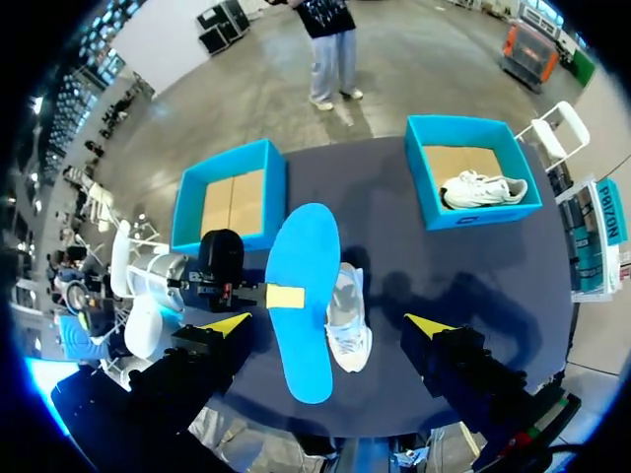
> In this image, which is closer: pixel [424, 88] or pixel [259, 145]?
pixel [259, 145]
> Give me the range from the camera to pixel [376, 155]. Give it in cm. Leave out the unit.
61.6
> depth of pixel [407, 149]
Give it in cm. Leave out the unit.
57.1
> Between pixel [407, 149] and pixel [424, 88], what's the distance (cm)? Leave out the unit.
179.5
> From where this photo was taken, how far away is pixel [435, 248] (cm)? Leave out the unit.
52.3
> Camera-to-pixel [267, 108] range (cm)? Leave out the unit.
182.8
